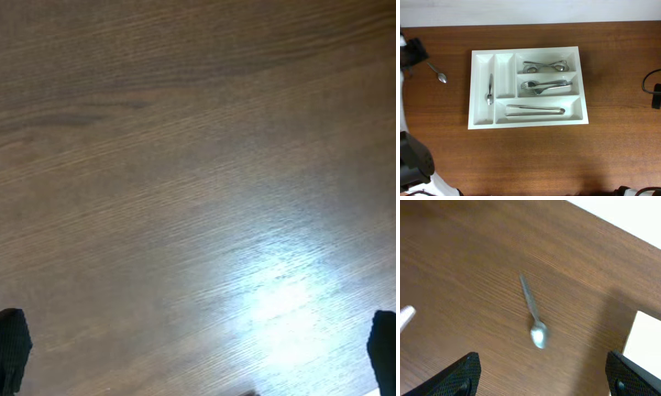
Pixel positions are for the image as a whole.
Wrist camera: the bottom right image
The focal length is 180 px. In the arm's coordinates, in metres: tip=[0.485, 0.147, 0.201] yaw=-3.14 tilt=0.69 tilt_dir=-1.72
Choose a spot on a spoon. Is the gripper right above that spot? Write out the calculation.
Spoon: pixel (538, 334)
Going straight down, the gripper lands at: (527, 345)
Gap right in the image ≈ 0.017 m
Gap up in the image ≈ 0.017 m
Image right, in the arm's axes = (cos(yaw), sin(yaw)) = (cos(-3.14), sin(-3.14)) = (-1.000, -0.002)
Image up, in the arm's axes = (-sin(yaw), cos(yaw)) = (0.002, -1.000)
Move = gap right × image right + gap up × image up = 0.017 × (-1.000, -0.002) + 0.017 × (0.002, -1.000) = (-0.017, -0.017) m
New position = tip + move = (0.485, 0.147) + (-0.017, -0.017) = (0.468, 0.130) m
Distance to move = √((-0.017)² + (-0.017)²) = 0.024 m
Lined up (within 0.02 m)? 0.024 ≥ 0.02, so no
